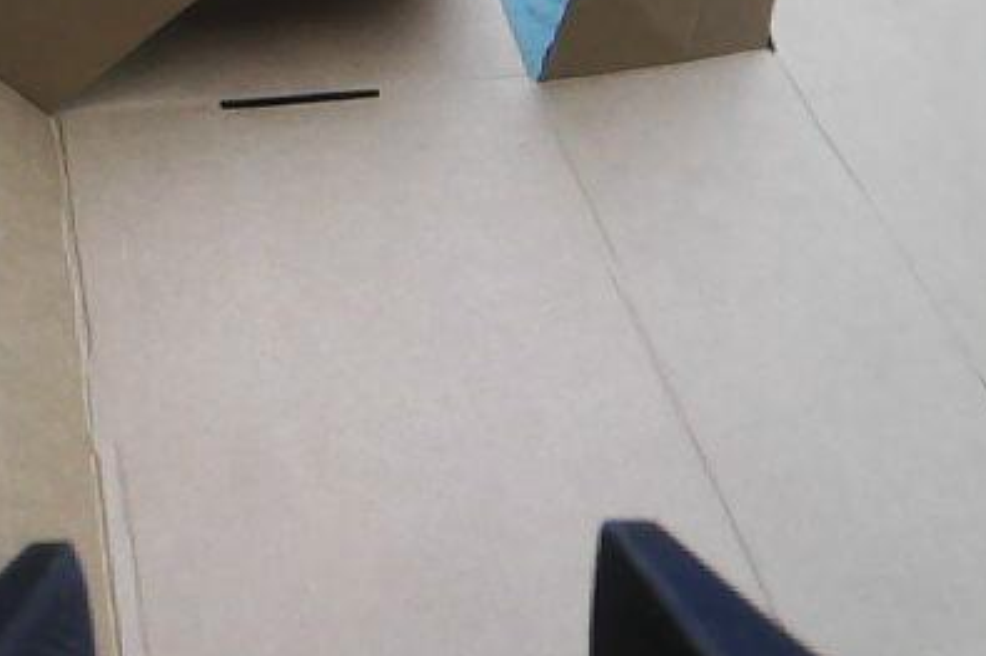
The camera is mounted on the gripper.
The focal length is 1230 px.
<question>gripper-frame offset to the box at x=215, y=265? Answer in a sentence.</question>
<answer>Using the gripper's own axes, the move from the fingertips to the box at x=215, y=265 is 3.6 centimetres left, 6.1 centimetres down and 27.9 centimetres forward.</answer>
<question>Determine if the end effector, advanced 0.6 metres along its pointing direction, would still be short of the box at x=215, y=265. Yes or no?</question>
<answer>no</answer>
